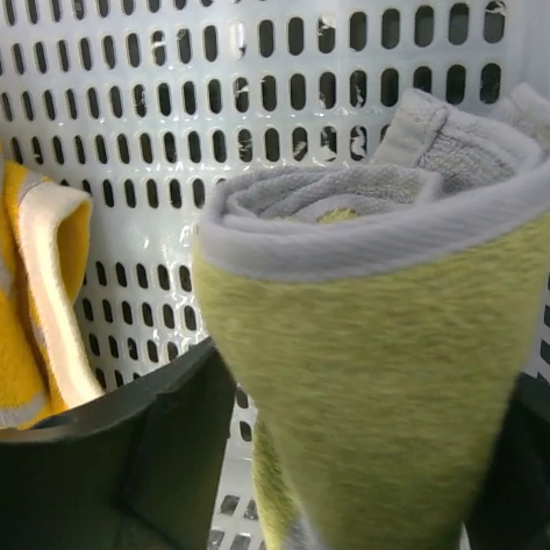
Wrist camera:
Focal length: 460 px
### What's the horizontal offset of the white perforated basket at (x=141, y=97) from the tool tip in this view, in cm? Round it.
Left 7 cm

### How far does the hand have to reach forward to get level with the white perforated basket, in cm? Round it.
~7 cm

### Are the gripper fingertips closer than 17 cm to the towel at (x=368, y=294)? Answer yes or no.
Yes

